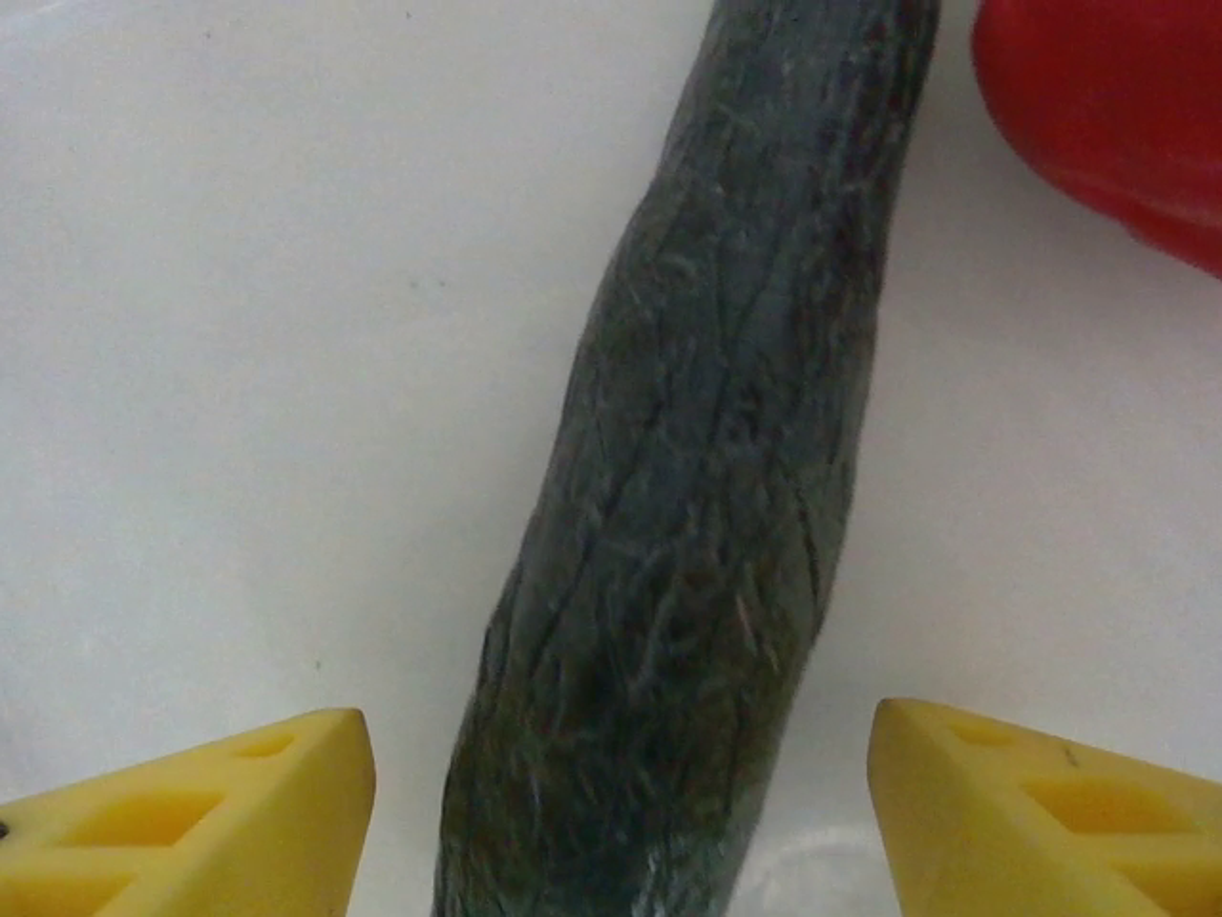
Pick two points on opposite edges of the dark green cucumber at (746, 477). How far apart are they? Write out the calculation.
True size ≈ 2.9 cm
Edges: (562, 418), (848, 510)
Size in the image = √((848 − 562)² + (510 − 418)²) = 300 px
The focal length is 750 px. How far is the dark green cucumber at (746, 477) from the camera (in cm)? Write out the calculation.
Depth = focal length × true size ÷ size in the image = 750 × 2.9 ÷ 300 = 7.2 cm
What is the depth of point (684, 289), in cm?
6.9
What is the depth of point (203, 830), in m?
0.064
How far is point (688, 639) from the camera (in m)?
0.067
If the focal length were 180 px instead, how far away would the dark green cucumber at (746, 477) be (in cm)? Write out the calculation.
Depth = focal length × true size ÷ size in the image = 180 × 2.9 ÷ 300 = 1.7 cm
